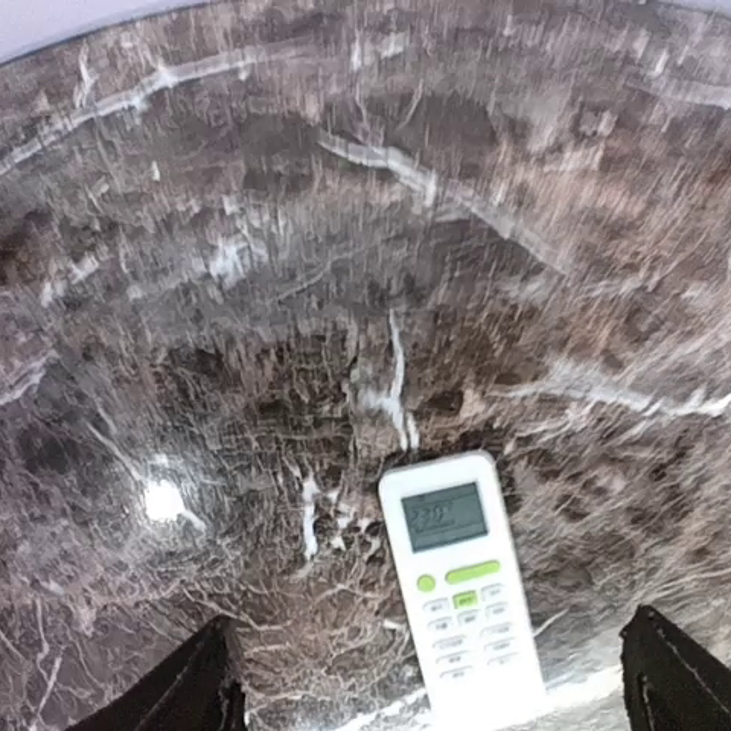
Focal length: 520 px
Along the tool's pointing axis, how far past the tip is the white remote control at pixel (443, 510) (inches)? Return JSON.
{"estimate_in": 5.1}
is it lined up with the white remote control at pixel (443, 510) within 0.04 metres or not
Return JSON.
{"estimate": false}
